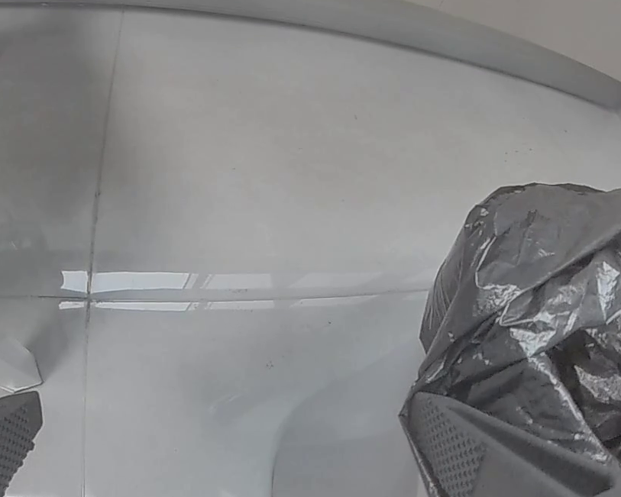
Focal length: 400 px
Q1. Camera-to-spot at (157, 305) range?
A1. 0.321 m.

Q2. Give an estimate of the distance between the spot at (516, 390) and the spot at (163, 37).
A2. 0.578 m.

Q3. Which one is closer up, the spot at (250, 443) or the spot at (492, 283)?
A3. The spot at (492, 283).

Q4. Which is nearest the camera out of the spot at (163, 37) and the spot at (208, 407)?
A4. The spot at (208, 407).

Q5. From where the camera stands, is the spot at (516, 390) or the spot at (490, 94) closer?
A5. The spot at (516, 390).

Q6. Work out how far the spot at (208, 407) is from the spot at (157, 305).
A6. 0.096 m.

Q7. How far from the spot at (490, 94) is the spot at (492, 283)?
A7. 0.765 m.

